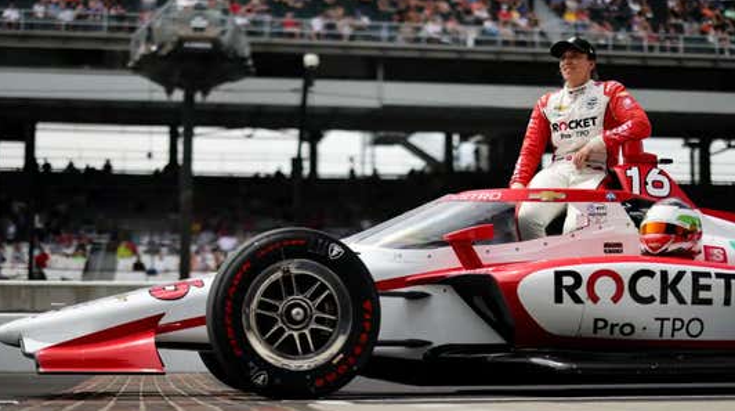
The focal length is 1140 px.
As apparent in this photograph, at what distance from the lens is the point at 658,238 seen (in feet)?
18.8

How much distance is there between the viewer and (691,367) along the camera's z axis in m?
5.42

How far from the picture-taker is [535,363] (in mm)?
5207

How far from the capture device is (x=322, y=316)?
5.03 meters

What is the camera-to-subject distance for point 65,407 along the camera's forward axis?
420 centimetres

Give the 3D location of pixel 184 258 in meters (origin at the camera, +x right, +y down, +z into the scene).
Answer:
(-2.90, 0.83, 18.11)

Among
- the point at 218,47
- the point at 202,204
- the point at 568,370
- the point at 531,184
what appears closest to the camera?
the point at 568,370

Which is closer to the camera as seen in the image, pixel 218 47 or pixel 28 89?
pixel 218 47

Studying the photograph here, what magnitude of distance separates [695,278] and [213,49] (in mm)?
18288

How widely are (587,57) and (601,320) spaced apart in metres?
1.85

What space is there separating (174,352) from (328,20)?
73.6 feet

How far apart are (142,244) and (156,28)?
5535mm

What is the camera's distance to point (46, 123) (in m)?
31.0

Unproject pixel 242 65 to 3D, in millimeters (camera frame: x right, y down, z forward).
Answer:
(-2648, -2955, 24128)

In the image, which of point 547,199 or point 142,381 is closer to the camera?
point 547,199

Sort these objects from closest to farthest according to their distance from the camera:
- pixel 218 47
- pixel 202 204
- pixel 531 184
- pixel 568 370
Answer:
1. pixel 568 370
2. pixel 531 184
3. pixel 218 47
4. pixel 202 204

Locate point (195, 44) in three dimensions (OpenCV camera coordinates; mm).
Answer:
(-3428, -3194, 22701)

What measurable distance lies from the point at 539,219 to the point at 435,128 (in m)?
28.2

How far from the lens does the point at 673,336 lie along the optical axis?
18.3ft

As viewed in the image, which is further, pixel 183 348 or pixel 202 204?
pixel 202 204

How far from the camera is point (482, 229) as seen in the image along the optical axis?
5445 millimetres

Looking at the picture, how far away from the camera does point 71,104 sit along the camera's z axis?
93.7ft

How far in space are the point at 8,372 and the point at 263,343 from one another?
4.40 metres
